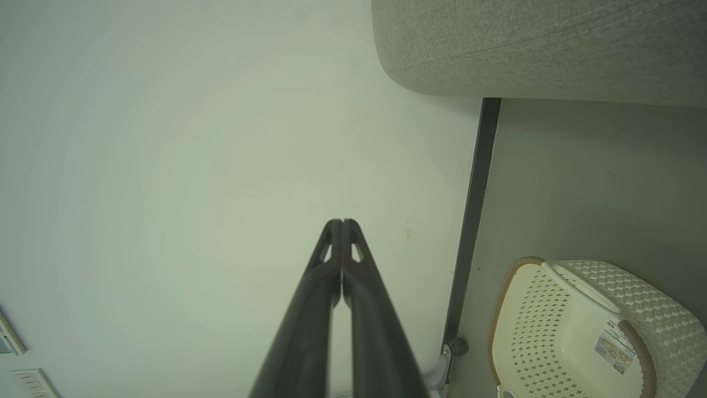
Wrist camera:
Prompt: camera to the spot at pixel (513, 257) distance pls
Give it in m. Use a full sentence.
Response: The spot at pixel (513, 257) is at a depth of 0.650 m.

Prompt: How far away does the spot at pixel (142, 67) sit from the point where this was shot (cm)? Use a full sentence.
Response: The estimated depth of the spot at pixel (142, 67) from the camera is 47.5 cm.

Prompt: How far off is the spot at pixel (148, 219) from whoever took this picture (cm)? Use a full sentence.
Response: The distance from the camera to the spot at pixel (148, 219) is 59.1 cm.

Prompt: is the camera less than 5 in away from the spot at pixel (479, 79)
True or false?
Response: false

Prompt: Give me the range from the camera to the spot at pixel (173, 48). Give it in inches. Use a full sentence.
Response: The spot at pixel (173, 48) has a depth from the camera of 18.6 in.

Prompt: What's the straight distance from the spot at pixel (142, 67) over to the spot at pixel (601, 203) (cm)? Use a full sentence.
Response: The distance separating the spot at pixel (142, 67) and the spot at pixel (601, 203) is roughly 83.0 cm.

